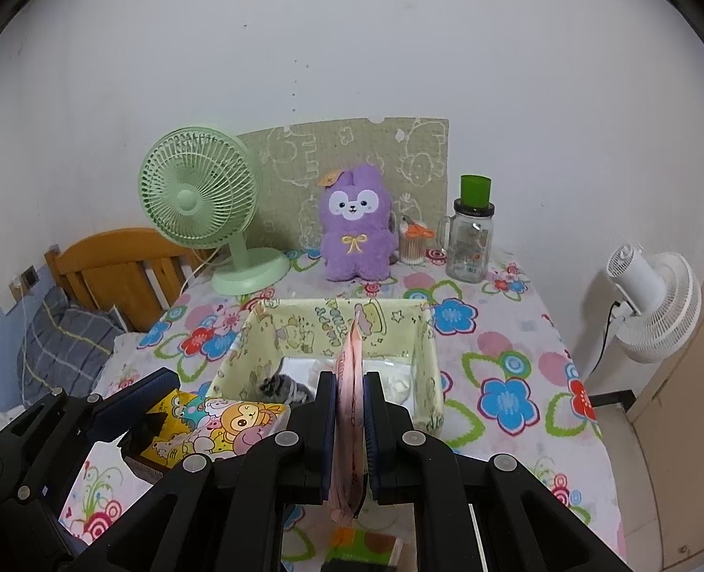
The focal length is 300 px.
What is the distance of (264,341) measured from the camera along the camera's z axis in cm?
33.2

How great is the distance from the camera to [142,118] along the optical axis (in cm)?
51.8

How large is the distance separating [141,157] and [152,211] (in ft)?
1.118

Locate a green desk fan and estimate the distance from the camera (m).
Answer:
(198, 204), 0.400 m

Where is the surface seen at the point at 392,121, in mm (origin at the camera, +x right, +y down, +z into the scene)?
(81, -324, 514)

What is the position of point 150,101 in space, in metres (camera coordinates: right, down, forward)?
(-0.492, -0.471, 0.494)

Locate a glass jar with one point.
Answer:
(470,242)

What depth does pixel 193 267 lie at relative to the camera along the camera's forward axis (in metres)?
0.697

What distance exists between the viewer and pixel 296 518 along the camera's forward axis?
0.207 metres

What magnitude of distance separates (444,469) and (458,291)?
0.463 metres

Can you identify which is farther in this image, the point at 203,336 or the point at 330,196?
the point at 330,196

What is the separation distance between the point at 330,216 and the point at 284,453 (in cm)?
50.0

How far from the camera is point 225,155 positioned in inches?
14.81

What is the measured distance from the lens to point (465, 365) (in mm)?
353

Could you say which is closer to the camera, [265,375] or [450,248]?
[265,375]

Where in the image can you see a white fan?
[653, 299]

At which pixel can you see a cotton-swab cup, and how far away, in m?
(413,242), 0.554 m

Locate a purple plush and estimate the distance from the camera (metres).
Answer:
(355, 228), 0.515 metres

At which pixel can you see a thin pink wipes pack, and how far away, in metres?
(348,410), 0.109 metres

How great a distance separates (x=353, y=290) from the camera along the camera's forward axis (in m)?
0.522

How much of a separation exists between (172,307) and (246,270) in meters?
0.178

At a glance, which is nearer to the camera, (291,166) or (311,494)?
(311,494)

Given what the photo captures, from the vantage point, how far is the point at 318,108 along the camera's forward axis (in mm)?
513
